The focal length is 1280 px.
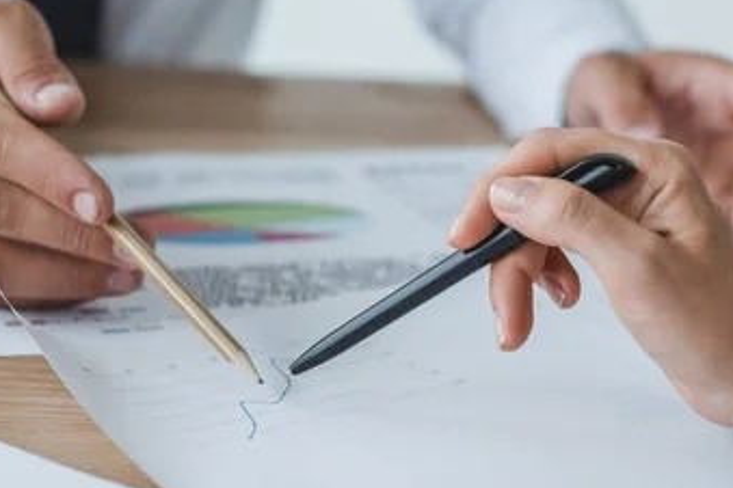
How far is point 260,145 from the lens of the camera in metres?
0.85

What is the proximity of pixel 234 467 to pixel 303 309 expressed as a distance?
155 mm

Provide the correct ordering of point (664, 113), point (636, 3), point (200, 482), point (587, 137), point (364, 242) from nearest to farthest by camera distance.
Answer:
point (200, 482), point (587, 137), point (364, 242), point (664, 113), point (636, 3)

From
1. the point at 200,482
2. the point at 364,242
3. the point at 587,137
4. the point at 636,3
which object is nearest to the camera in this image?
the point at 200,482

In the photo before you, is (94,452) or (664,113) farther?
(664,113)

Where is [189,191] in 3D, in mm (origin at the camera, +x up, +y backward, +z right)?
(30, -732, -101)

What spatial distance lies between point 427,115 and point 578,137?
0.49 metres

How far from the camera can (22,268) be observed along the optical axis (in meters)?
0.55

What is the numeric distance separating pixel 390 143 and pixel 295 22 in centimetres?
147

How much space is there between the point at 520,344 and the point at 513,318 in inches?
0.5

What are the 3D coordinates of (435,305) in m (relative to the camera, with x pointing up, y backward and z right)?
(-0.03, -0.59, 0.03)

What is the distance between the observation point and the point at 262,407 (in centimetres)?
47

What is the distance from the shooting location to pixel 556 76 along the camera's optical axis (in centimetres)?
89

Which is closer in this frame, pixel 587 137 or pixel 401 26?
pixel 587 137

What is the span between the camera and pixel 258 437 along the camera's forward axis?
0.44 metres

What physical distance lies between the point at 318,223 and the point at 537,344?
0.61 ft

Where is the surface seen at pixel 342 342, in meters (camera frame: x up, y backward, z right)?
(-0.04, -0.49, -0.01)

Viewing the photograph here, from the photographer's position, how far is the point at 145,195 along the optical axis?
2.37 ft

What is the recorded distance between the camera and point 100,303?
57 centimetres

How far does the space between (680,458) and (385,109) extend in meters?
0.56

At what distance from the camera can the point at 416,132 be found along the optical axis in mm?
914

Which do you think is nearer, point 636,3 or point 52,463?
point 52,463

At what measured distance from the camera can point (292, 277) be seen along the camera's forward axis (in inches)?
24.0
